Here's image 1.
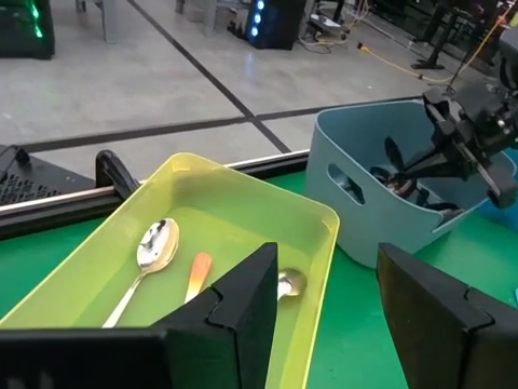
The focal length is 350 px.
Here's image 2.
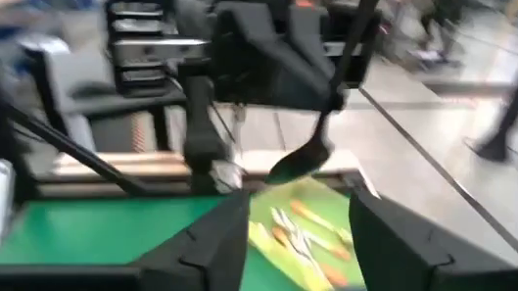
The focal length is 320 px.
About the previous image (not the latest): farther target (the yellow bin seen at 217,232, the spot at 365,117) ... spot at 365,117
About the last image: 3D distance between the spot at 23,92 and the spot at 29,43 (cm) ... 113.6
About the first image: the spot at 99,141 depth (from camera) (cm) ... 175.4
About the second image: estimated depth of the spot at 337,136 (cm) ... 267.2
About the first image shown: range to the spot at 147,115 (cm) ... 201.5
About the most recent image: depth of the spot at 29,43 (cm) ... 138.4
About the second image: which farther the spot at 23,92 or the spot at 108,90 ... spot at 23,92
